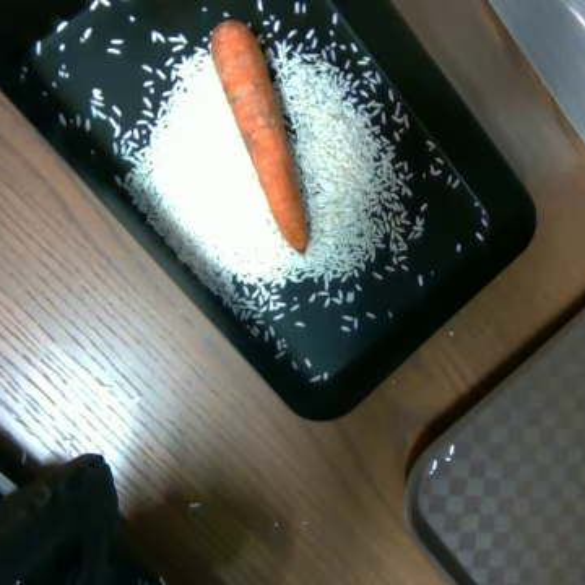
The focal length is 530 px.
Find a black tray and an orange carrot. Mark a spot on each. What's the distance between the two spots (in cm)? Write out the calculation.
Black tray: pixel (483, 208), depth: about 34.4 cm
Orange carrot: pixel (238, 54), depth: about 27.9 cm
Difference across the image: about 16.3 cm
Depth difference = 34.4 - 27.9 = 6.5 cm
Distance = sqrt(difference across the image^2 + depth difference^2) = sqrt(16.3^2 + 6.5^2) = 17.5 cm
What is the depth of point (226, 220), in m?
0.306
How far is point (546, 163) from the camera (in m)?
0.359
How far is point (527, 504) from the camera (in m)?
0.366
